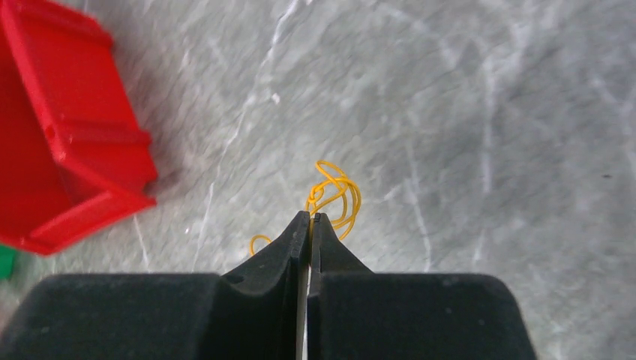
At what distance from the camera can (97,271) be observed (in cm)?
29.4

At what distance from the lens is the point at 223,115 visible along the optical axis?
0.819 feet

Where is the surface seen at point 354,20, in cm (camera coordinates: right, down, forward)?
(2.1, -10.7, 21.9)

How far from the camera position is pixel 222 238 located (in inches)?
10.11

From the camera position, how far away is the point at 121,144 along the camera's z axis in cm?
23.4

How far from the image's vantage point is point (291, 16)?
0.756 ft

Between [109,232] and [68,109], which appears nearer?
[68,109]

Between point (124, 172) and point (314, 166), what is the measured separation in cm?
13.6

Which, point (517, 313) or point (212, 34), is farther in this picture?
point (212, 34)

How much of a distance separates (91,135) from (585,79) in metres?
0.306

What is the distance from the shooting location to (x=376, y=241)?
224 millimetres

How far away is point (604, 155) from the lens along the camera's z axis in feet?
0.611

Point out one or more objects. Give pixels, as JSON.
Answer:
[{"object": "curly yellow strand", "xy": [337, 193]}]

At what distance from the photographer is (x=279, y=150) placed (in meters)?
0.239

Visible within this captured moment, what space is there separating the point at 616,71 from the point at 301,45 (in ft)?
0.626

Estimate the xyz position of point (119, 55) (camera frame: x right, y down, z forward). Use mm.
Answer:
(-172, -103, 272)

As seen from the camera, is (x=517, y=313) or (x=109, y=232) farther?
(x=109, y=232)

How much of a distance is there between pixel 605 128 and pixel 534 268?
91 millimetres
